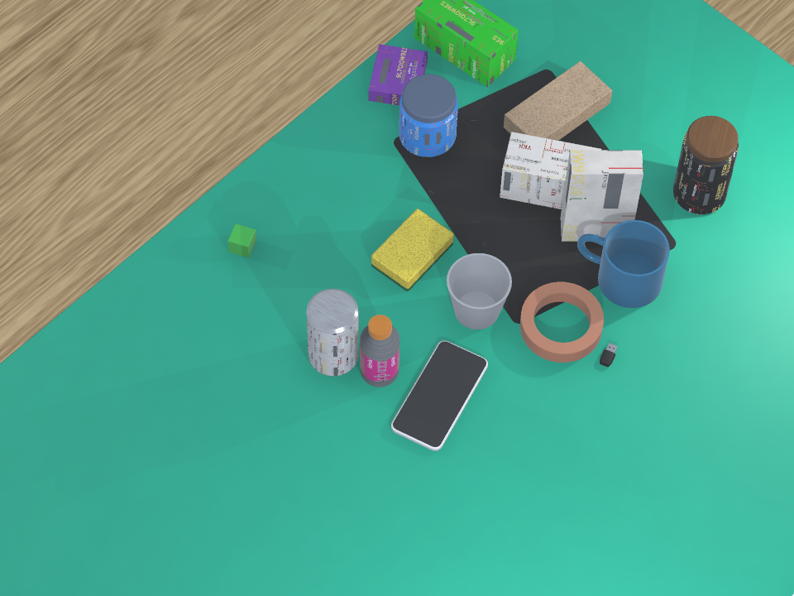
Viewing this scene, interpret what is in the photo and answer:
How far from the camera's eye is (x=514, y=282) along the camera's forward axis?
10.037ft

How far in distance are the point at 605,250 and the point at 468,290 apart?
194mm

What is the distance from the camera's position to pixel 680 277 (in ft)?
10.065

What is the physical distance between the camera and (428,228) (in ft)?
10.070

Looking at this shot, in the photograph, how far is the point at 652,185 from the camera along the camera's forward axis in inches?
123.72

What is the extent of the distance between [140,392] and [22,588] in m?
0.305

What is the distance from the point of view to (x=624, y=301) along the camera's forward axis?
303.0cm

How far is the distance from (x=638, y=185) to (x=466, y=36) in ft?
1.213

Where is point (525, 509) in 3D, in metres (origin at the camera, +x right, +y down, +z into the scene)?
(0.163, 0.269, 2.893)

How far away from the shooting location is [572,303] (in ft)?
9.978

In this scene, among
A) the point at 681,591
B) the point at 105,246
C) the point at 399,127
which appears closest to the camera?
the point at 681,591

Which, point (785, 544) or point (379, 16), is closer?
point (785, 544)

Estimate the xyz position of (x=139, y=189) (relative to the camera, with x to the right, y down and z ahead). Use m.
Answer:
(-0.464, -0.195, 4.103)

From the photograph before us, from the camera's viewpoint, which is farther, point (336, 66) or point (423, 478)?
point (336, 66)

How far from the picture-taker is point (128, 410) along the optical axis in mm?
2956

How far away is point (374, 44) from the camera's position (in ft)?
14.019

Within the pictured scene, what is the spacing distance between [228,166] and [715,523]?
1.526m
